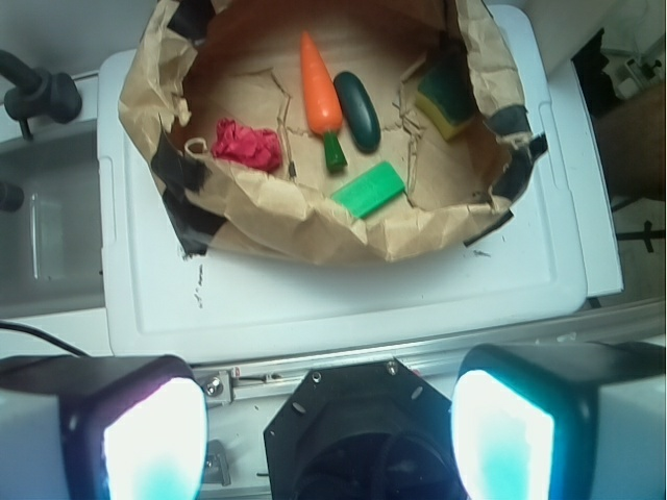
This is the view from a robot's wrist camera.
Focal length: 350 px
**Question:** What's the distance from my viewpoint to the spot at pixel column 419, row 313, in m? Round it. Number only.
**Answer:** 0.27

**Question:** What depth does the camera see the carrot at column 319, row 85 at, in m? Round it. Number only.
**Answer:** 0.28

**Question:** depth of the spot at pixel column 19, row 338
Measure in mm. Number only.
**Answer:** 293

